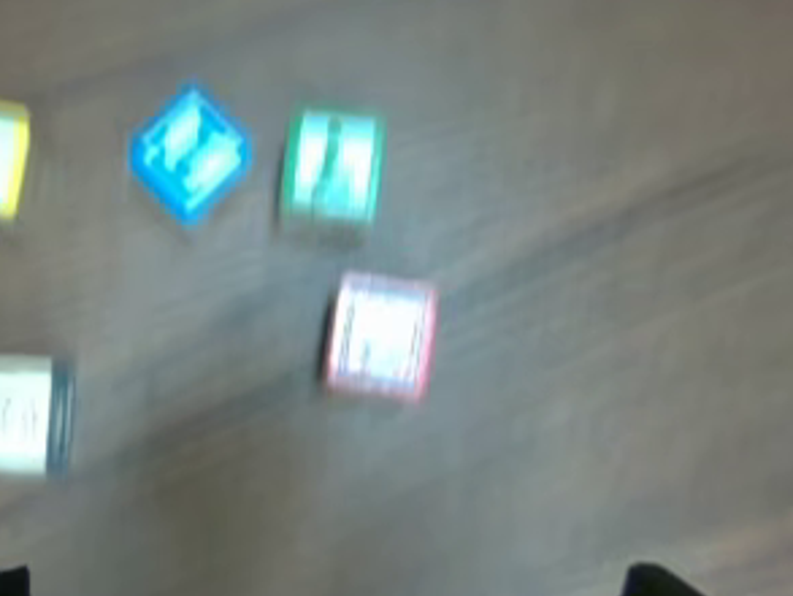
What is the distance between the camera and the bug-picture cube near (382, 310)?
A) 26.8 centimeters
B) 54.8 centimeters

A

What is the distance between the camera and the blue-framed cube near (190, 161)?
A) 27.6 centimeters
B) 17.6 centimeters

A

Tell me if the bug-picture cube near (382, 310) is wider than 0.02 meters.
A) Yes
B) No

A

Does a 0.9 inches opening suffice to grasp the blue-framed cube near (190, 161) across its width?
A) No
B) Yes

A

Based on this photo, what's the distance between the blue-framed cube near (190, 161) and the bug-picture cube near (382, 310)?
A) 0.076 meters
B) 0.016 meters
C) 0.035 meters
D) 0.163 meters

A

